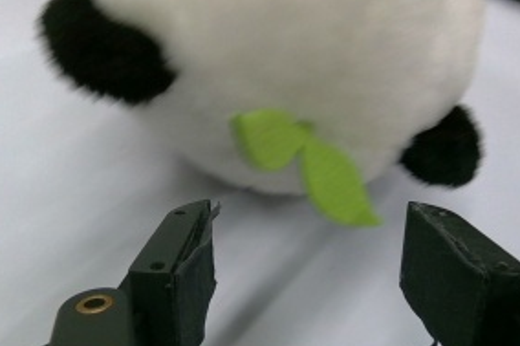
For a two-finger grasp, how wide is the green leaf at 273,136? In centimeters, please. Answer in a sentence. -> A grasp on the green leaf at 273,136 requires a jaw opening of about 2.0 cm.
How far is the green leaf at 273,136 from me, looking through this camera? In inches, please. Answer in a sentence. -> The range from the camera to the green leaf at 273,136 is 4.7 in.
